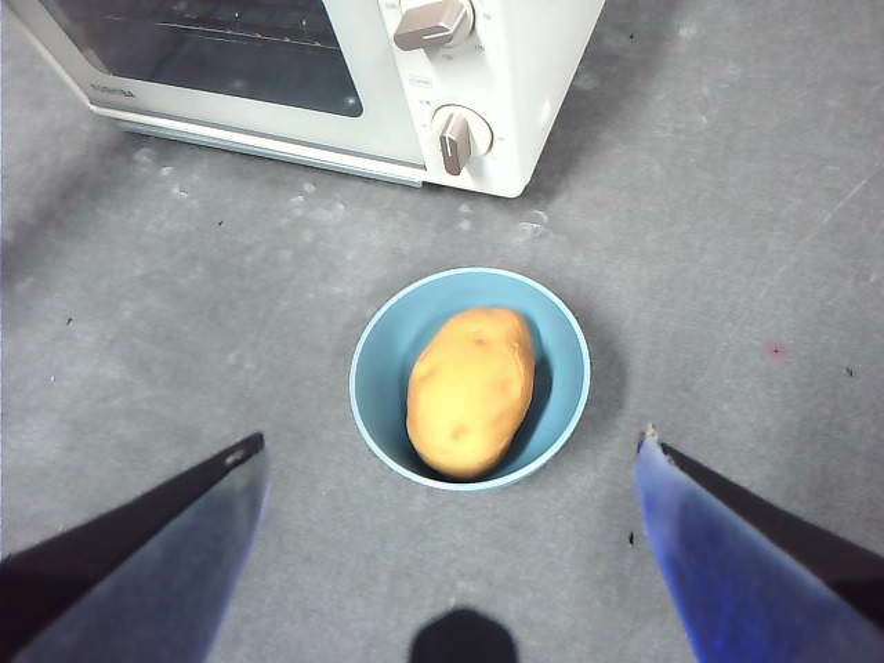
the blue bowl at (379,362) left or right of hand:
left
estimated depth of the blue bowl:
13.2 inches
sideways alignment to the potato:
right 0.4 inches
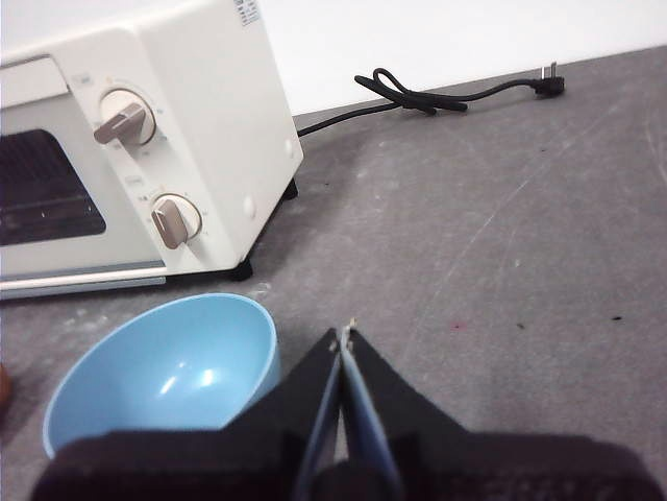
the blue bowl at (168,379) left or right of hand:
left
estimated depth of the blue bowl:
11.6 inches
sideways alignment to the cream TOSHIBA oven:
left 5.2 inches
